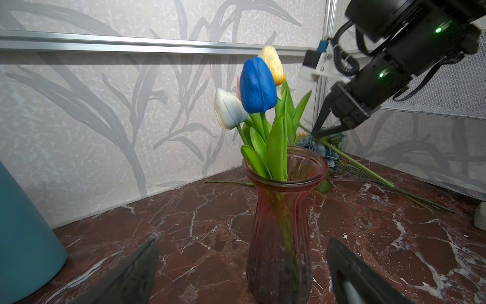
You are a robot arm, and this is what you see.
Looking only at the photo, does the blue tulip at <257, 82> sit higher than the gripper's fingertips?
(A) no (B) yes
B
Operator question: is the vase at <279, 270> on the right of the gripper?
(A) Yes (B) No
A
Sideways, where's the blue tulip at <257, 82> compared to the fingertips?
0.5 inches to the right.
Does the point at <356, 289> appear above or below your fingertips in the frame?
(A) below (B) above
A
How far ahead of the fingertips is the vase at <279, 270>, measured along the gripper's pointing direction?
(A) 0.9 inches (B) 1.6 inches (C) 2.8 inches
C
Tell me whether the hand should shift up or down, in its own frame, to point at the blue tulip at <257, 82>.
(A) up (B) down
A
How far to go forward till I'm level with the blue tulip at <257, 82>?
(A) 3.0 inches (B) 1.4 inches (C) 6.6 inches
A
